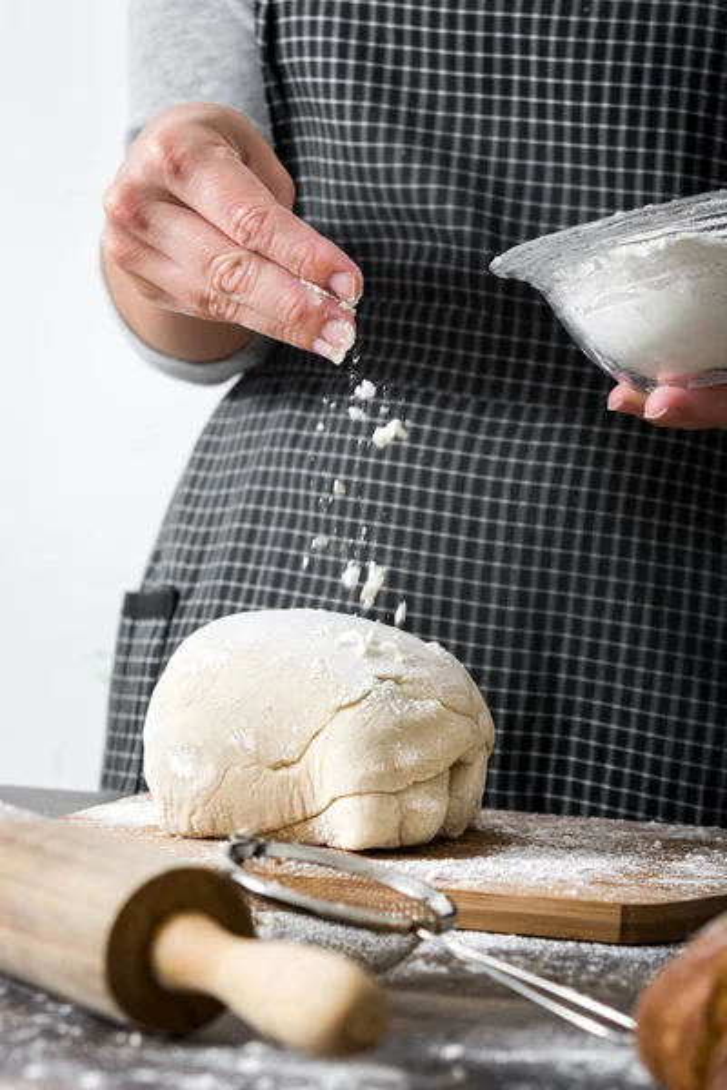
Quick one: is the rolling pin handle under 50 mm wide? Yes.
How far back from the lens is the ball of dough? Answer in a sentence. The ball of dough is at a depth of 1046 mm.
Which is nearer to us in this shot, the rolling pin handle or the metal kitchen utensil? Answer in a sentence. Checking the rolling pin handle against the metal kitchen utensil, the one with less depth is the rolling pin handle.
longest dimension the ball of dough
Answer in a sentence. End to end, the ball of dough spans about 164 mm.
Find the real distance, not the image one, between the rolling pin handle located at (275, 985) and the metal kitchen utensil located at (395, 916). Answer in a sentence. The vector from the rolling pin handle located at (275, 985) to the metal kitchen utensil located at (395, 916) has a length of 147 mm.
